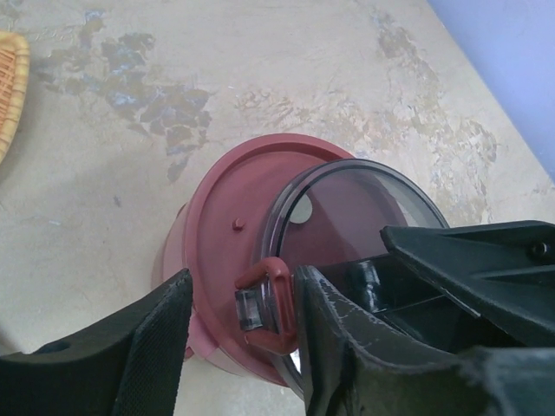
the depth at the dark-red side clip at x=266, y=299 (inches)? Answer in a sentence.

In this image, the depth of the dark-red side clip at x=266, y=299 is roughly 6.5 inches.

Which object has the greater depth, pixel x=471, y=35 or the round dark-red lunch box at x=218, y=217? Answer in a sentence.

For pixel x=471, y=35 versus the round dark-red lunch box at x=218, y=217, the deeper object is pixel x=471, y=35.

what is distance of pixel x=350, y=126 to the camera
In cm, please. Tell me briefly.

Pixel x=350, y=126 sits 49.3 centimeters from the camera.

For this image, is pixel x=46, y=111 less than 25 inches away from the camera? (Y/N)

Y

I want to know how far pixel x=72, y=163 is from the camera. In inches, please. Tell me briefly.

Pixel x=72, y=163 appears at a camera distance of 13.1 inches.

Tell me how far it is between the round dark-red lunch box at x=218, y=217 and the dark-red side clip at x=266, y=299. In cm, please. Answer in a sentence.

A string stretched from the round dark-red lunch box at x=218, y=217 to the dark-red side clip at x=266, y=299 would measure 5.8 centimeters.

